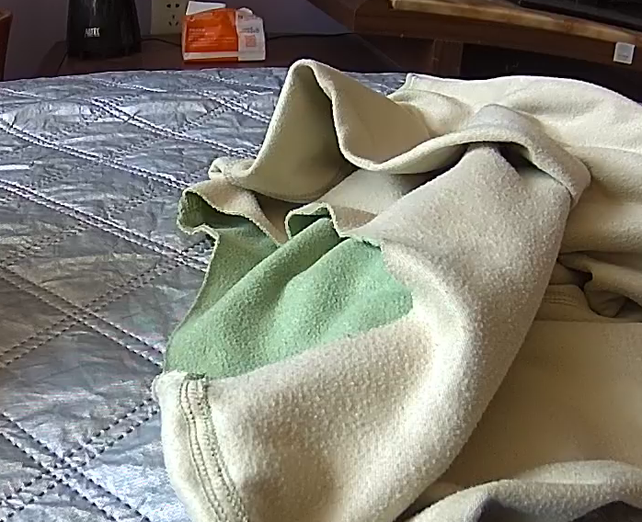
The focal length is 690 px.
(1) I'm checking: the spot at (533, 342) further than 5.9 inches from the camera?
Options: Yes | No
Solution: Yes
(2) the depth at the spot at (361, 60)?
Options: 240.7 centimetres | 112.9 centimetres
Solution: 112.9 centimetres
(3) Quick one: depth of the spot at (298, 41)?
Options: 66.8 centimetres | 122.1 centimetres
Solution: 122.1 centimetres
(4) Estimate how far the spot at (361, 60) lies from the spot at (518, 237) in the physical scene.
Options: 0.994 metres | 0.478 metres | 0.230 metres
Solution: 0.994 metres
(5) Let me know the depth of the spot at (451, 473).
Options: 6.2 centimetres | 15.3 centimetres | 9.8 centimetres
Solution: 15.3 centimetres
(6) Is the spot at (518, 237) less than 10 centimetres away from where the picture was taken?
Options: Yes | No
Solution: No
